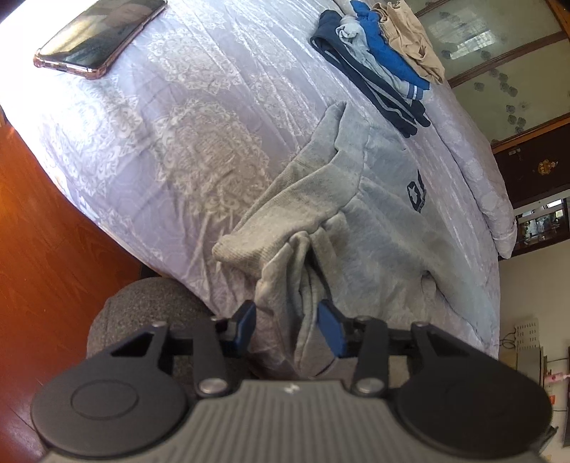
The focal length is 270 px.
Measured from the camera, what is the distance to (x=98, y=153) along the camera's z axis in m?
0.138

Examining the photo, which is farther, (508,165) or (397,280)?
(508,165)

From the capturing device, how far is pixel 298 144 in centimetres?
26.5

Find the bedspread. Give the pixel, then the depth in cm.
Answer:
(171, 142), 16.9 cm

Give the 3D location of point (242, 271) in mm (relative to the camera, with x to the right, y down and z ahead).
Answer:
(-34, 18, 180)

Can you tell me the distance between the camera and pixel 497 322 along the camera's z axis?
839 mm

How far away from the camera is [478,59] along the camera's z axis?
1332 mm

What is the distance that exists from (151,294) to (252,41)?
0.330 metres

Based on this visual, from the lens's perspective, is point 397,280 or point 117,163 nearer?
point 117,163

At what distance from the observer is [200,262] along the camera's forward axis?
170 mm

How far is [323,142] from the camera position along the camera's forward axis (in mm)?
281

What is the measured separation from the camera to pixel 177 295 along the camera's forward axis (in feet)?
0.571

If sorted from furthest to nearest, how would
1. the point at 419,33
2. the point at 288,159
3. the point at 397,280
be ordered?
the point at 419,33 > the point at 397,280 > the point at 288,159

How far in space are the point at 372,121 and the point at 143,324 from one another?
0.460 m

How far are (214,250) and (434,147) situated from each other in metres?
0.803

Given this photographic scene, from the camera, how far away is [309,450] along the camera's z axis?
0.040 meters

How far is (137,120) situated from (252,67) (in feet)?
0.557

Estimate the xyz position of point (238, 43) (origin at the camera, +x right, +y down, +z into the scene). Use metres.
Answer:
(-0.066, -0.251, 0.257)
